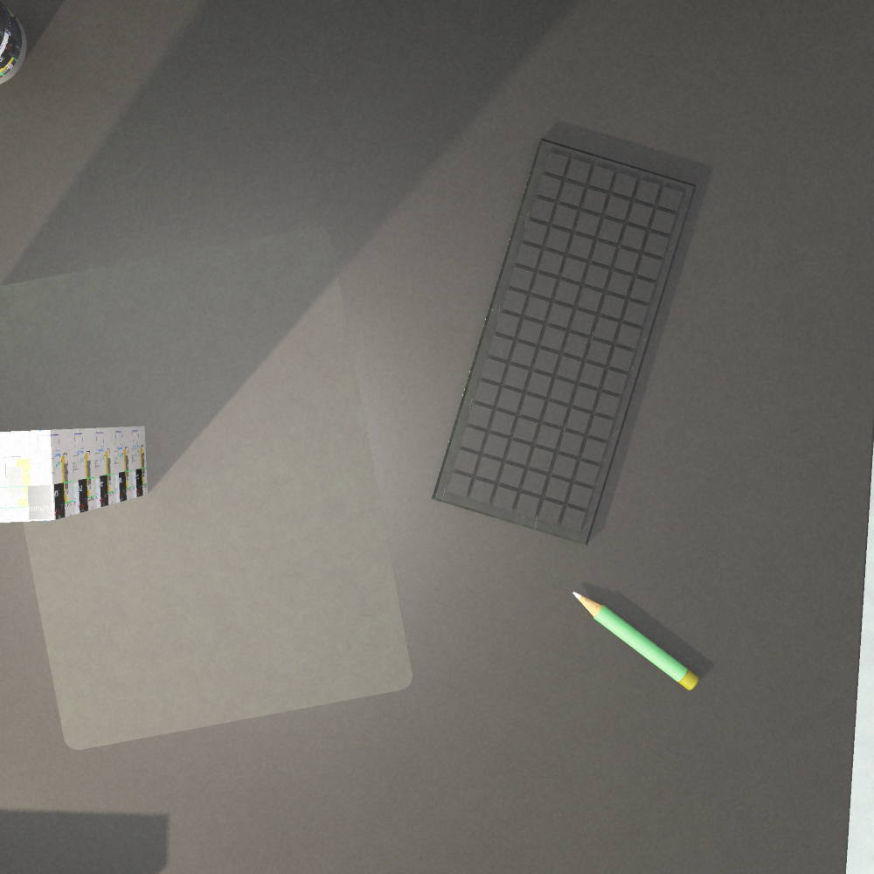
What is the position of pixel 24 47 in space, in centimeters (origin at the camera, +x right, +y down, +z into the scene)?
(-33.0, -31.1, 126.0)

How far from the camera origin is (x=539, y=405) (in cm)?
125.4

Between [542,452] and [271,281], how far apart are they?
0.258 meters

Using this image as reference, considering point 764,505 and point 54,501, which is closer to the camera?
point 54,501

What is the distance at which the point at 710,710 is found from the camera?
4.182 ft

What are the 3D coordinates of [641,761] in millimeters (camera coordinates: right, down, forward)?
(166, 263, 1275)

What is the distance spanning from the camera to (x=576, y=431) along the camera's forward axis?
1258mm

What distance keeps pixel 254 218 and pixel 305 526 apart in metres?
0.251

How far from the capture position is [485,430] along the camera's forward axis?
4.126ft

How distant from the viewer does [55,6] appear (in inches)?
49.86

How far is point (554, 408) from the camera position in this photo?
1254 millimetres

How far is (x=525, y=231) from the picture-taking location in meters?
1.252

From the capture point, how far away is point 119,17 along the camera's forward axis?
1.267 meters

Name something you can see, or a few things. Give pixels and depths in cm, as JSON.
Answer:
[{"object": "marker", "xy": [640, 643], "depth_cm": 126.1}]

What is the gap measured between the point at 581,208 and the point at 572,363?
124mm

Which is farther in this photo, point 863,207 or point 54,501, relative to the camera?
point 863,207

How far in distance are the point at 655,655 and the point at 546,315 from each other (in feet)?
0.939
